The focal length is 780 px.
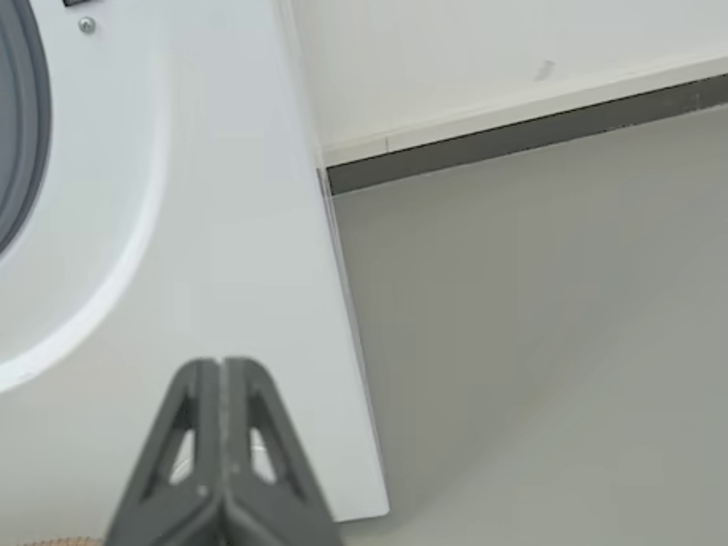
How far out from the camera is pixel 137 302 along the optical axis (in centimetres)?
49.3

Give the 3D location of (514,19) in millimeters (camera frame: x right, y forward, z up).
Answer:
(175, 1043, 307)

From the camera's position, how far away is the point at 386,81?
106.5 centimetres

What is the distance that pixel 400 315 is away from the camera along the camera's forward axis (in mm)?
914

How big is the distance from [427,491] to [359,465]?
0.12 m

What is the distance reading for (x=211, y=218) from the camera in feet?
1.53

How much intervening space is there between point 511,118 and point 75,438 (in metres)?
0.75

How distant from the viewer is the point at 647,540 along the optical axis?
0.64 m

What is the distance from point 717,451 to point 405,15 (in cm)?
61.5

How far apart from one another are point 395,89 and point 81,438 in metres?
0.68

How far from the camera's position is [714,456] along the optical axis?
701 mm

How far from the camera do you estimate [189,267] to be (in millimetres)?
484

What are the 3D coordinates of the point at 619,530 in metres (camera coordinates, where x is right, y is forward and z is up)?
(0.198, 0.653, -0.205)

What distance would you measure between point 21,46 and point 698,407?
24.75 inches

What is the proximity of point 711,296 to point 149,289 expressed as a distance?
1.981ft

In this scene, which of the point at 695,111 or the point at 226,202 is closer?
the point at 226,202

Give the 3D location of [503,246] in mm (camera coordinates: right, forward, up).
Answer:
(157, 984, 28)

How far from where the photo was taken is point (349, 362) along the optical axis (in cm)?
54.6

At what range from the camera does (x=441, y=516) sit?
682 mm
